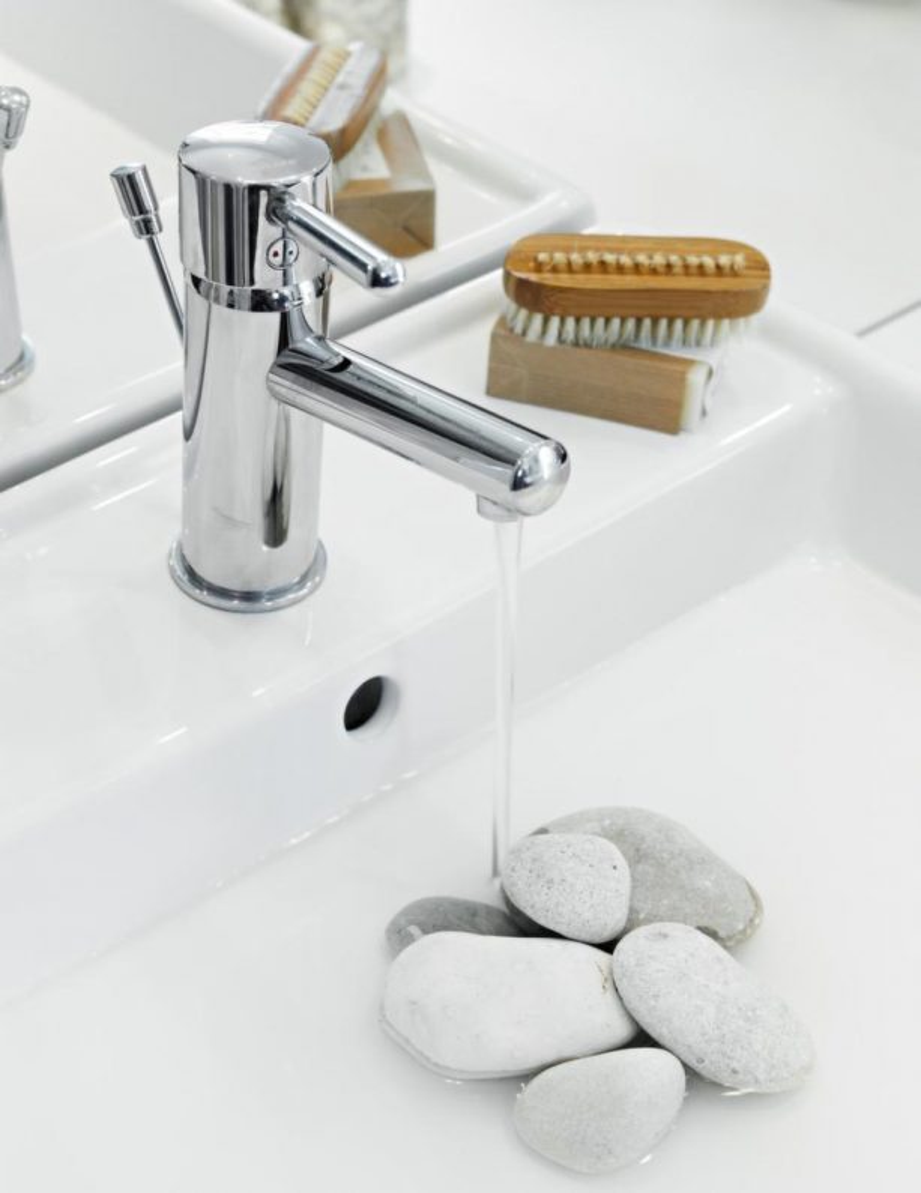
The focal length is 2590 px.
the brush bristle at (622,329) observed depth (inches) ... 35.4
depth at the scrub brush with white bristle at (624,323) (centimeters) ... 89.8
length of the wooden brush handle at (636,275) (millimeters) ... 90
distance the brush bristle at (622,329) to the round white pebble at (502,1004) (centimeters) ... 25.4
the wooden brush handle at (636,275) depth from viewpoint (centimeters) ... 88.8
